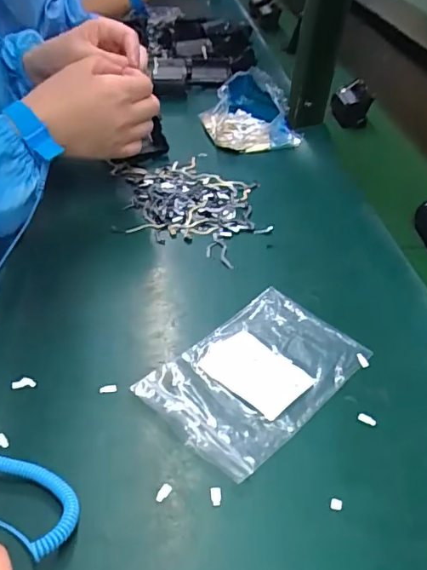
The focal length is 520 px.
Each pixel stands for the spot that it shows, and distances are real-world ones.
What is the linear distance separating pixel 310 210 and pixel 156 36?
69.8 centimetres

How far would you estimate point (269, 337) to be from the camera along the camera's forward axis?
404mm

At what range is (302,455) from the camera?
0.329 metres

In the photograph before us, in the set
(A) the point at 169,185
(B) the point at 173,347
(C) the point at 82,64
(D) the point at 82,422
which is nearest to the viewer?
(D) the point at 82,422

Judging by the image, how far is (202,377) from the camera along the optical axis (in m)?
0.371

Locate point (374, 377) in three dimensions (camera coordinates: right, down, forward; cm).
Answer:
(11.7, 6.7, 38.1)

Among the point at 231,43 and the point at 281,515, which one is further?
the point at 231,43

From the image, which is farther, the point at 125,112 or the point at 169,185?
the point at 169,185

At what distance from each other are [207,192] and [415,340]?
0.260 m

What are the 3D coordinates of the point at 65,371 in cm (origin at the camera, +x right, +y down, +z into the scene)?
(-10.5, 6.1, 36.9)

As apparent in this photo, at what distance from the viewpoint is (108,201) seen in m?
0.550

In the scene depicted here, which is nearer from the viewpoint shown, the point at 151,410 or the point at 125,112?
the point at 151,410

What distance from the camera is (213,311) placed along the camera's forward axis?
42.1 centimetres

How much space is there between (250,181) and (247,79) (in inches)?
7.13

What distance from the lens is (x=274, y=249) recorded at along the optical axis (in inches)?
19.58

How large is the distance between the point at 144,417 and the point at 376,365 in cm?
17.5

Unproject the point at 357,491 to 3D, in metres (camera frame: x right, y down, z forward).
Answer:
(0.087, 0.124, 0.317)

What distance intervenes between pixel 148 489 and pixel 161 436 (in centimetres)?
3.6

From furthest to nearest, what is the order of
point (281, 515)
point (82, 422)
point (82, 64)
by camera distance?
point (82, 64) > point (82, 422) > point (281, 515)

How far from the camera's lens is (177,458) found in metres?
0.322

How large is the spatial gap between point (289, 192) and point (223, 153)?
0.372ft

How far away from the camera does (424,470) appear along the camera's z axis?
330 mm

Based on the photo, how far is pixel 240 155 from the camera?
641 mm
